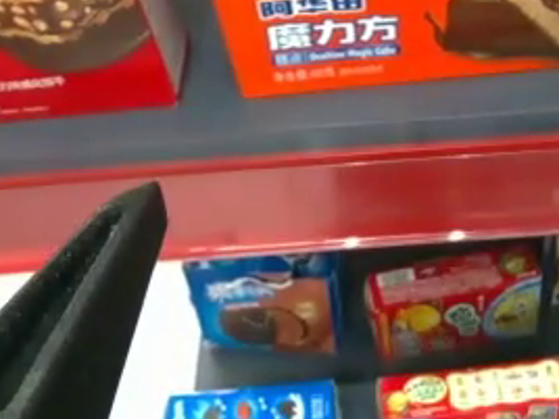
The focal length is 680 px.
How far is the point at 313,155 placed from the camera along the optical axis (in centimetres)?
26.0

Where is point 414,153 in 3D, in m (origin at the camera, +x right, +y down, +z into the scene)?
(0.050, -0.021, 0.254)

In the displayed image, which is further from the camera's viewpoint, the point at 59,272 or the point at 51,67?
the point at 51,67

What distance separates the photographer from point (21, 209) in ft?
0.941

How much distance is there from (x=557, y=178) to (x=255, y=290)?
38.4 cm

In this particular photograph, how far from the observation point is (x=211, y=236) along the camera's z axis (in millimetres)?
278

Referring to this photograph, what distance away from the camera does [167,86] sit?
0.279m

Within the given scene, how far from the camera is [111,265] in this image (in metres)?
0.108

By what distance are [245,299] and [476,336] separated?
0.209 m

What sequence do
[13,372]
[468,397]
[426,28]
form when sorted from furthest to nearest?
[468,397]
[426,28]
[13,372]

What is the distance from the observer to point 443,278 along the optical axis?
1.862ft

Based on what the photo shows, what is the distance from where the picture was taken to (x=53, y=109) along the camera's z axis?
290mm

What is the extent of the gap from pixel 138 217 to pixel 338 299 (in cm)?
49.4

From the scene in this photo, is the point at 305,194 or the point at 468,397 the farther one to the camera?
the point at 468,397

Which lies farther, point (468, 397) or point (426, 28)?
point (468, 397)

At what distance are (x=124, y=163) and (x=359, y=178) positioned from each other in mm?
91

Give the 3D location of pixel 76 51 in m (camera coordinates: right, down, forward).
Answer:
(-0.073, -0.057, 0.268)

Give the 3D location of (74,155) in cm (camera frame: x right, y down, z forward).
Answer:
(-7.7, -2.0, 27.9)

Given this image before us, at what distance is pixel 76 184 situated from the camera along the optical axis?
0.918ft

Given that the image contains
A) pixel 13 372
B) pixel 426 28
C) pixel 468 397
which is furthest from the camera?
pixel 468 397

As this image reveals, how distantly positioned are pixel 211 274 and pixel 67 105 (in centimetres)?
33.1

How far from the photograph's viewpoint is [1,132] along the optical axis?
29.4 centimetres

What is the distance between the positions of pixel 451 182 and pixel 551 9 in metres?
0.072
